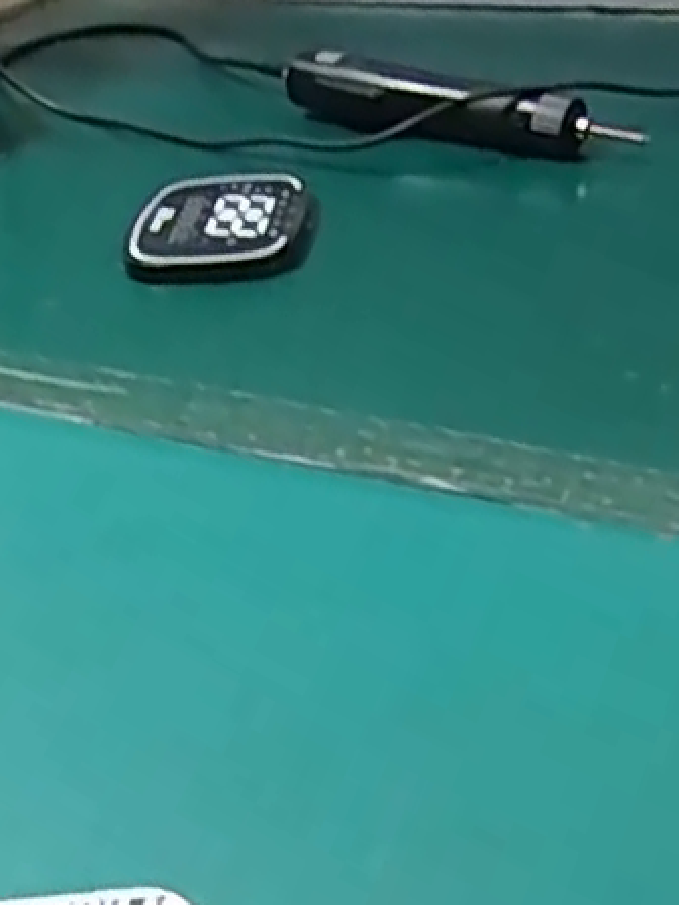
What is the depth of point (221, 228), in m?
0.643
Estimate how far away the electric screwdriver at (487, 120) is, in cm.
74.3
